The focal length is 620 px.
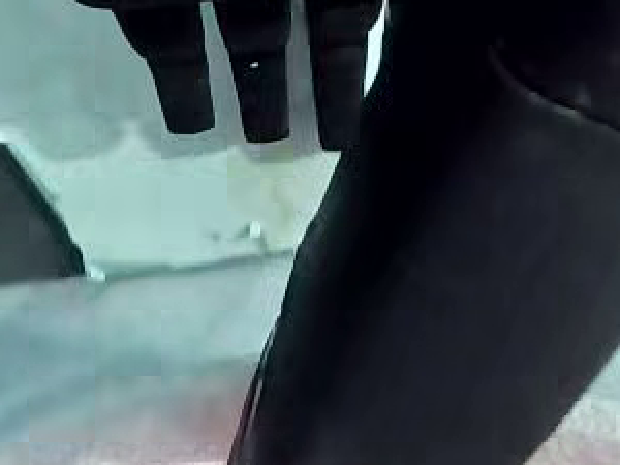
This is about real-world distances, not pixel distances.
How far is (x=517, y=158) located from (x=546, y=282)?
0.60 inches

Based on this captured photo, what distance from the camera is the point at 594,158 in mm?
48

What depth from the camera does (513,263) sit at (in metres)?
0.057

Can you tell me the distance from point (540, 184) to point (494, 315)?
16 mm

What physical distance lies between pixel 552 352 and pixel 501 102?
0.030 metres

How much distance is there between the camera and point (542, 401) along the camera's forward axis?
0.231 ft

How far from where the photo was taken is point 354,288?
0.212ft

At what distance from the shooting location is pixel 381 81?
0.063 metres

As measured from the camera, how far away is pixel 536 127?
0.046 meters

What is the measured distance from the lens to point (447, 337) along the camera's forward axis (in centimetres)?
6.3

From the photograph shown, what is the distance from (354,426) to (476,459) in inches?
0.60

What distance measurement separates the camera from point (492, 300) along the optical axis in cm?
6.0

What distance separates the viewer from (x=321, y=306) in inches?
2.74

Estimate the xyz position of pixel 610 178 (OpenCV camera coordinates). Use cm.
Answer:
(2.4, -0.4, 5.0)

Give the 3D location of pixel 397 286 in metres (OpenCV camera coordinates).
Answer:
(0.008, 0.005, 0.061)

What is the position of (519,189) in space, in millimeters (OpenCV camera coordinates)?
(17, -4, 51)
